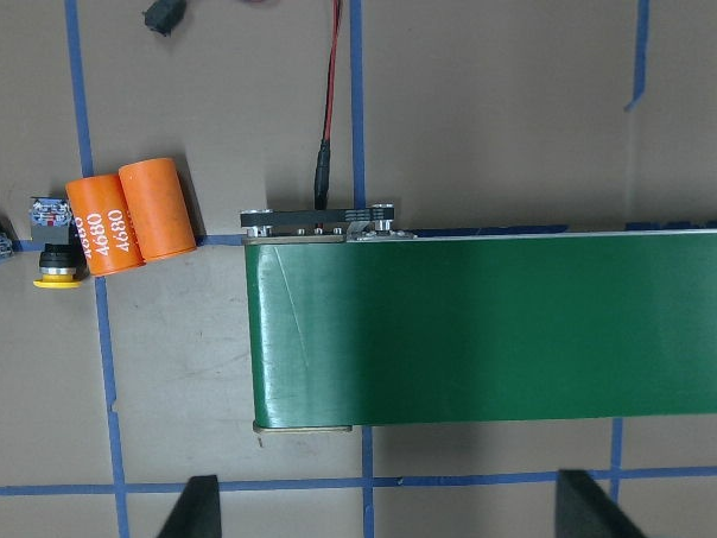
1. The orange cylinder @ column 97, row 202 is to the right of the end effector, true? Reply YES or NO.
NO
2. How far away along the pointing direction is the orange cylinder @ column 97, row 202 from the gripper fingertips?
approx. 300 mm
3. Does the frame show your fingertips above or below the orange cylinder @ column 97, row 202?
below
